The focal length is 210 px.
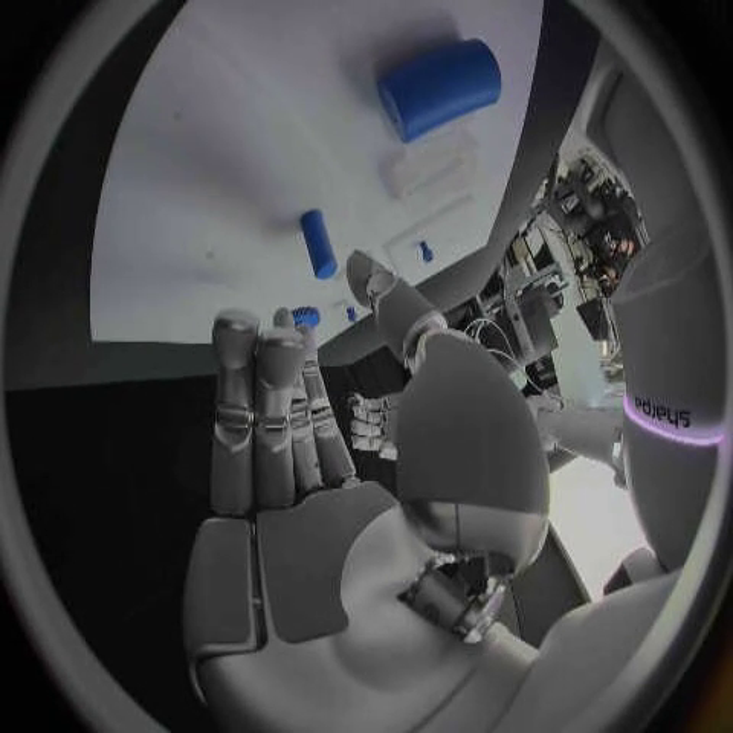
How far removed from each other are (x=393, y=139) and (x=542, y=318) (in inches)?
61.38

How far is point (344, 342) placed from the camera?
0.527m

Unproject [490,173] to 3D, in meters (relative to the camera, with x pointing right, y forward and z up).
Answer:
(0.132, 0.148, 0.156)

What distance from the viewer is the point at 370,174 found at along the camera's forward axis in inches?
4.94

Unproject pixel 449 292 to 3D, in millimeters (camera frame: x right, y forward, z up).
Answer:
(238, 506, 156)

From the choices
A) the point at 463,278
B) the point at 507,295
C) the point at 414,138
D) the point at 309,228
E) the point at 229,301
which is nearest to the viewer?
the point at 414,138

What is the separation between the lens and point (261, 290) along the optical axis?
19.2cm

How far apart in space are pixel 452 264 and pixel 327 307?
240mm

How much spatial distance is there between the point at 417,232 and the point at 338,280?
0.337 feet

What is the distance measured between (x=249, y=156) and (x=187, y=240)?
0.061m

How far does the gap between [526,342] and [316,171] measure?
149.4 centimetres

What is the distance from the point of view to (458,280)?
0.441 meters

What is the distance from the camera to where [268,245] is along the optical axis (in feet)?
0.476

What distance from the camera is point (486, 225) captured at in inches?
9.48

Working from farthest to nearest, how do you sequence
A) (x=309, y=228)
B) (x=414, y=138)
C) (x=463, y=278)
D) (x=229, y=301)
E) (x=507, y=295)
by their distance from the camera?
(x=507, y=295) → (x=463, y=278) → (x=229, y=301) → (x=309, y=228) → (x=414, y=138)

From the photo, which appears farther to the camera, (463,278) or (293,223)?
(463,278)

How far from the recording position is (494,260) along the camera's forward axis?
0.400 m

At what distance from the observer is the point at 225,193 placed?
0.088 metres

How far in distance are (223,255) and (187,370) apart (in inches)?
8.82

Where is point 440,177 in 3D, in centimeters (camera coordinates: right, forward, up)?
(7.0, 14.4, 13.2)

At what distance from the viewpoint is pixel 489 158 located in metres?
0.129

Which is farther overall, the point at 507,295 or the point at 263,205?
the point at 507,295
